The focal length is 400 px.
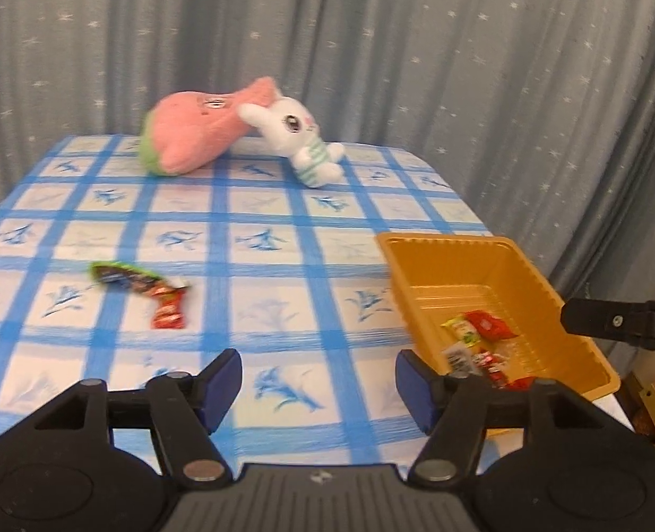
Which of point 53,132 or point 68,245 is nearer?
point 68,245

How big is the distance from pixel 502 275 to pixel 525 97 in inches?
29.22

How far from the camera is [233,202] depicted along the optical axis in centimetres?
57.4

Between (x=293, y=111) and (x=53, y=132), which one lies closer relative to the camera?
(x=293, y=111)

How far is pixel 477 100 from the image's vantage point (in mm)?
873

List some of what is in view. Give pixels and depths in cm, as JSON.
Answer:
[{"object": "pink plush", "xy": [193, 132], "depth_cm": 54.5}, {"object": "blue checked cloth", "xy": [251, 254], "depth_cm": 48.3}, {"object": "white bunny plush", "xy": [299, 137], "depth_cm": 58.1}, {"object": "orange plastic tray", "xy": [442, 257], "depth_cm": 48.6}]

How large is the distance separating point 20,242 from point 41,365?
0.21 meters

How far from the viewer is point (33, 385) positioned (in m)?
0.28

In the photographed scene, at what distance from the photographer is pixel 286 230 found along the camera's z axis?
0.54m

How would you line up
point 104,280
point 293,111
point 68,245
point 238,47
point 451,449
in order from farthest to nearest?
point 238,47 > point 293,111 > point 68,245 > point 104,280 > point 451,449

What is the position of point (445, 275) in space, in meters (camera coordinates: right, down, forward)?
(0.152, 0.013, 0.500)

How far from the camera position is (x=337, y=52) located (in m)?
0.75

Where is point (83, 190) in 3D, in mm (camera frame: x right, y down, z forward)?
(-383, -118, 530)

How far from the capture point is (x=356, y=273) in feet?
1.62

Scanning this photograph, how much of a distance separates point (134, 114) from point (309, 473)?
870mm

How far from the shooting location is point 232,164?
0.68 meters

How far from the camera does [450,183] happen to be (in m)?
1.01

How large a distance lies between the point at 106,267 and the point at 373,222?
0.39m
